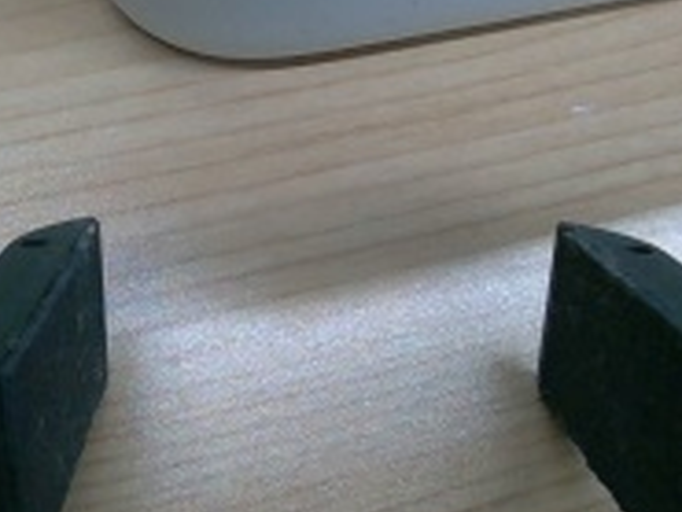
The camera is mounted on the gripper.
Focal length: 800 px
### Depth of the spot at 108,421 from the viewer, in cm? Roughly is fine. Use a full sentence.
The spot at 108,421 lies at roughly 10 centimeters from the camera.

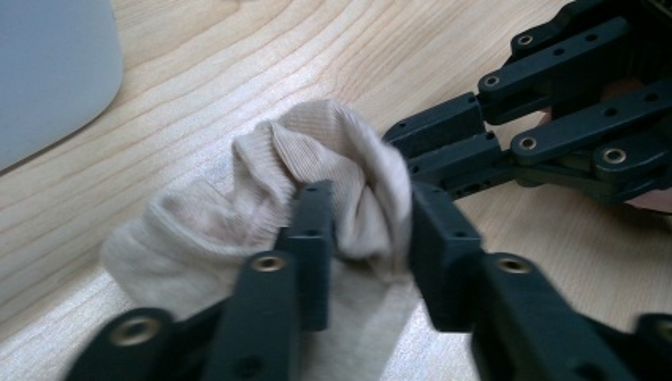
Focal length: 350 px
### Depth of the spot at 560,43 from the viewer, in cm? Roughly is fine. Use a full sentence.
The spot at 560,43 lies at roughly 12 centimeters from the camera.

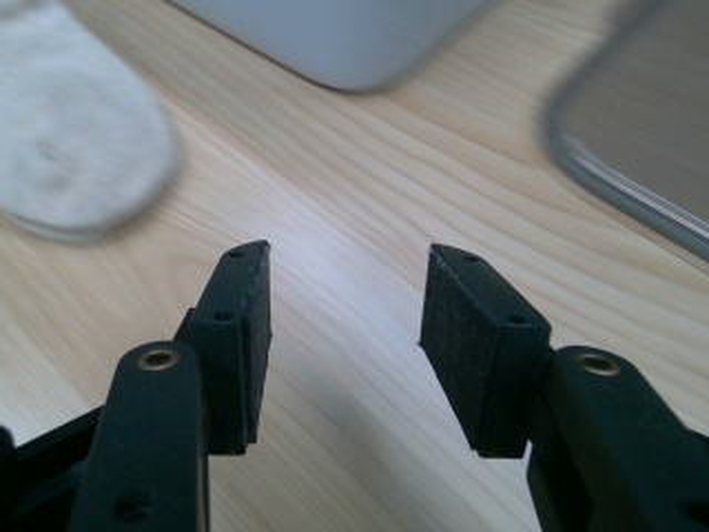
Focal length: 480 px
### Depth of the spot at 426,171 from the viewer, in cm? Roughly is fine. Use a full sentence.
The spot at 426,171 lies at roughly 18 centimeters from the camera.

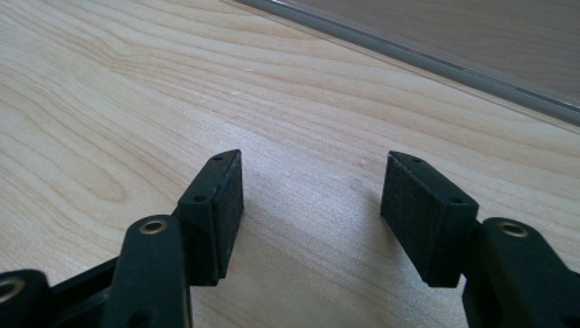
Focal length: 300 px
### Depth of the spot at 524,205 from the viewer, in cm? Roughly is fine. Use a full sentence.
The spot at 524,205 lies at roughly 11 centimeters from the camera.

